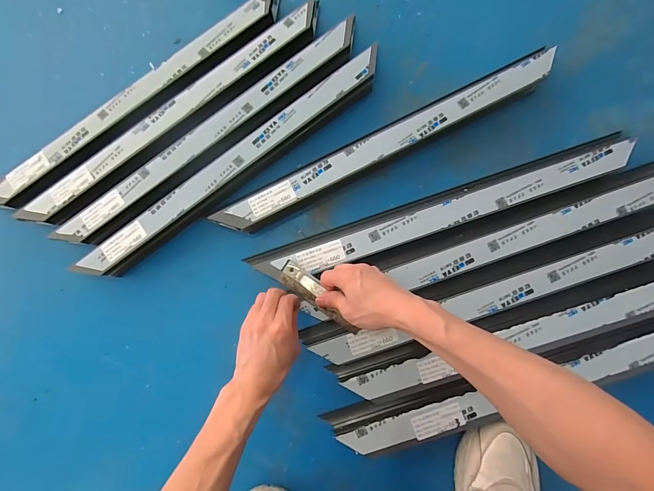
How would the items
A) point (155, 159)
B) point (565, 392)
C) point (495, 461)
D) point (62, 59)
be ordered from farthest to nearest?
point (62, 59)
point (155, 159)
point (495, 461)
point (565, 392)

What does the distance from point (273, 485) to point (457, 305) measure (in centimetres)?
38.0

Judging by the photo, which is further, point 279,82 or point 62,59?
point 62,59

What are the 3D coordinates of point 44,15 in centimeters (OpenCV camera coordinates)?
(-53.6, -43.6, 67.3)

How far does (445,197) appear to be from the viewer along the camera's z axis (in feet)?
1.847

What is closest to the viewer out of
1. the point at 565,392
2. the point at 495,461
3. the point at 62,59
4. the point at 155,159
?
the point at 565,392

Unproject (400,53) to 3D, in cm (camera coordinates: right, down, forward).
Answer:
(12.8, -33.6, 61.9)

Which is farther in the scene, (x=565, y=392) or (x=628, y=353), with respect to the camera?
(x=628, y=353)

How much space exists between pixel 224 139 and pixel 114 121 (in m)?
0.188

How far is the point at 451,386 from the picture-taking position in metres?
0.493

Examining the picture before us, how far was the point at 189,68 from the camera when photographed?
586 mm

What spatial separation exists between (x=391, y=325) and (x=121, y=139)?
0.512m

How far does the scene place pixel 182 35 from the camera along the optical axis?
2.158 feet

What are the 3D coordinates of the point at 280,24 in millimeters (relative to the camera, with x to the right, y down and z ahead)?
(-77, -366, 588)

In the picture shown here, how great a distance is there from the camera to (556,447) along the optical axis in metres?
0.294

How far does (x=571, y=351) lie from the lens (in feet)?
1.627

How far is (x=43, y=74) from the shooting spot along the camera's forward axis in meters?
0.653

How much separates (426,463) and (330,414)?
16.5 centimetres

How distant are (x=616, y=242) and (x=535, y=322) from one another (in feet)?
0.543

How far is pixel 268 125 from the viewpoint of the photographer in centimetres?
56.1

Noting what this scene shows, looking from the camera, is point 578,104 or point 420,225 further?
point 578,104

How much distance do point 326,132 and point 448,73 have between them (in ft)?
0.744

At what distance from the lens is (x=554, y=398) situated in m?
0.292
